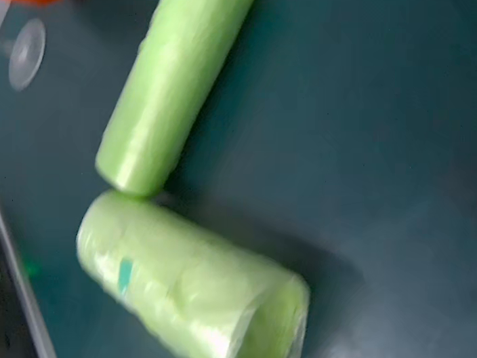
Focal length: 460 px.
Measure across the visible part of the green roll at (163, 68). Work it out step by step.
Actual size ≈ 4.9 cm
Edge pixels: (137, 56), (209, 90)
Size in pixels = √((209 - 137)² + (90 - 56)²) = 80 px
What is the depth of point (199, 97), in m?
0.267
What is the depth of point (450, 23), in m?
0.202
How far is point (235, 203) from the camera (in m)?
0.259
